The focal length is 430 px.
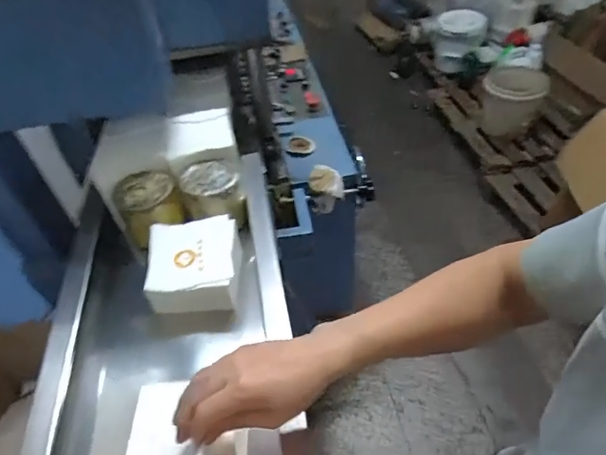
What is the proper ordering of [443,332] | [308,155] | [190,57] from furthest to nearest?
1. [308,155]
2. [190,57]
3. [443,332]

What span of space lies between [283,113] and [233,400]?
100.2cm

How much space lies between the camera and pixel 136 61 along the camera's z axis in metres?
0.760

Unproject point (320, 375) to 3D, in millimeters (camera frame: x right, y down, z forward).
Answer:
(15, 130, 380)

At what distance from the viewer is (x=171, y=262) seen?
609 mm

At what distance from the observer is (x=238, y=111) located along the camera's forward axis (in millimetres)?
956

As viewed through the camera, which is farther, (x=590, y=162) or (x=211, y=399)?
(x=590, y=162)

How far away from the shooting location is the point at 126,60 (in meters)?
0.761

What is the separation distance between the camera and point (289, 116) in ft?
3.987

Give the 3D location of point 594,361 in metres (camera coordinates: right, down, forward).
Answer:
(0.210, 0.097, 0.311)

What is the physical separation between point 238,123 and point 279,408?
2.422 ft

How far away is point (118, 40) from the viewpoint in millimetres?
725

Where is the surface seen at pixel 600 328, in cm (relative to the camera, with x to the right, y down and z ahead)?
(20.7, 7.0, 30.0)

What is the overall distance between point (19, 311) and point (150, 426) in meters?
1.135

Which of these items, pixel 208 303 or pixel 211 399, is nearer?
pixel 211 399

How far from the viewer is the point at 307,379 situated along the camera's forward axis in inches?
14.70

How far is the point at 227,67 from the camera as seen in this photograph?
33.47 inches

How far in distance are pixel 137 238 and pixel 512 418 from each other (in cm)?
127.7

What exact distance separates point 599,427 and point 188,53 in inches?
31.62

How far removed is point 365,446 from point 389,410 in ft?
0.448

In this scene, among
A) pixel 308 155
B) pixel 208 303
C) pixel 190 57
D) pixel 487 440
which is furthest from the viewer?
pixel 487 440

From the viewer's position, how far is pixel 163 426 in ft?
1.536

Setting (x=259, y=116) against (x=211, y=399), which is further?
(x=259, y=116)
